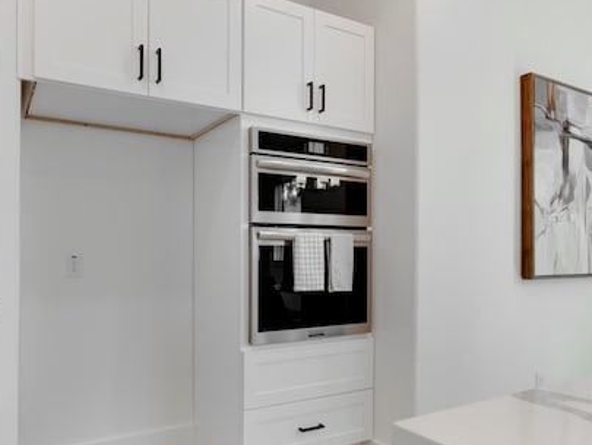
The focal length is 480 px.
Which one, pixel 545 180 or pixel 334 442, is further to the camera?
pixel 545 180

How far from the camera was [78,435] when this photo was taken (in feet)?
7.37

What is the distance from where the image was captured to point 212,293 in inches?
95.9

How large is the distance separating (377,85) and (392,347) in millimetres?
1394

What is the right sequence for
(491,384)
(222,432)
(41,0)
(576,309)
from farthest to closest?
(576,309)
(491,384)
(222,432)
(41,0)

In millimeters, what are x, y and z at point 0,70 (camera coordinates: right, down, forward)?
(-1051, -538, 1636)

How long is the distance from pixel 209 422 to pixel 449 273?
1.48 metres

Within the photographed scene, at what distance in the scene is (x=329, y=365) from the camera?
2.44 m

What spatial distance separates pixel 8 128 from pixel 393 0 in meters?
1.98

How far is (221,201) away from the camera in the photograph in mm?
2380

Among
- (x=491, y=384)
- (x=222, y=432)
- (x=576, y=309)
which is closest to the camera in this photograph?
(x=222, y=432)

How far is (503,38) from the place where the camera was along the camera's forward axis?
2.95 m

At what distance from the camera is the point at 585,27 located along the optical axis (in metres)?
3.52

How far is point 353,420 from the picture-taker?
8.21 ft

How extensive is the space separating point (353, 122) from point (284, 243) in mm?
775

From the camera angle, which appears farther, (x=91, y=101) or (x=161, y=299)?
(x=161, y=299)

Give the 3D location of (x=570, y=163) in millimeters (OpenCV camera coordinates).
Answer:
(1699, -357, 3209)

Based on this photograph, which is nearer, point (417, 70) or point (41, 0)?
point (41, 0)

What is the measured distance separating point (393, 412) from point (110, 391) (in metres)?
1.48

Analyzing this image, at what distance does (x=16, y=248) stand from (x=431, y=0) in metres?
2.26

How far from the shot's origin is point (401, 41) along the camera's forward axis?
8.43 ft

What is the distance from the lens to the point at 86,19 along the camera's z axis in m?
1.85

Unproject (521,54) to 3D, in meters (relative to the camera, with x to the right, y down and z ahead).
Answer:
(1.31, -0.98, 3.05)
